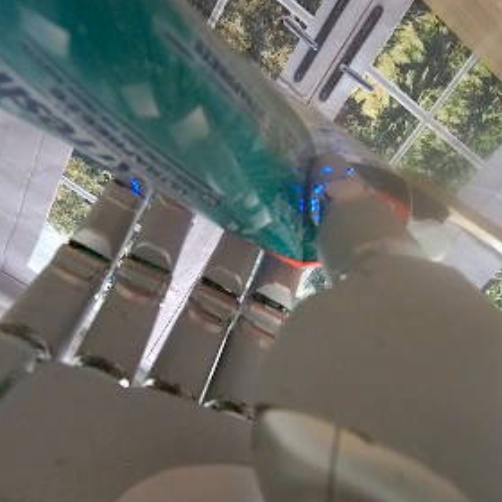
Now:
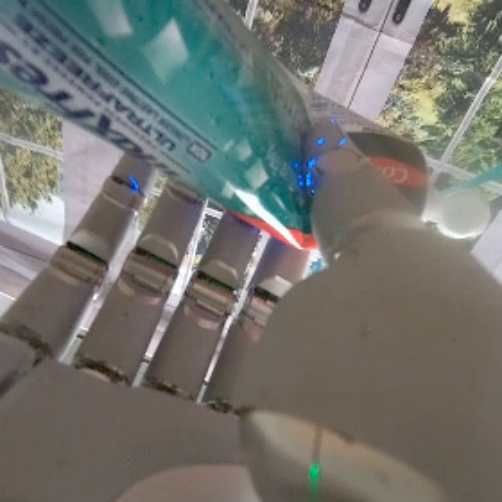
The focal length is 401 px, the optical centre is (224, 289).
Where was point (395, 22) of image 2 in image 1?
[321, 99]
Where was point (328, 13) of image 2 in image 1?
[268, 73]
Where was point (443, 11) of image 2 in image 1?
[358, 103]
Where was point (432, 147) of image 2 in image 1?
hidden
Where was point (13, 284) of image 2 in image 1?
out of view
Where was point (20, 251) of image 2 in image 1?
out of view
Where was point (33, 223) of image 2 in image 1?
out of view
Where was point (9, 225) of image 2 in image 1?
out of view
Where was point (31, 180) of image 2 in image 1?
out of view
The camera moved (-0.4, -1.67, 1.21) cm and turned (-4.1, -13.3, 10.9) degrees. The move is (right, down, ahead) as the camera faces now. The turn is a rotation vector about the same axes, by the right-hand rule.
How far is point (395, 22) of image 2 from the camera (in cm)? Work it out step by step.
Match in image 1: (321, 99)
Lens distortion: small, but non-square pixels can throw off triangulation
Depth: about 51.1 cm
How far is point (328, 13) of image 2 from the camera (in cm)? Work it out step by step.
Match in image 1: (268, 73)
Lens distortion: small, but non-square pixels can throw off triangulation
Depth: about 52.0 cm
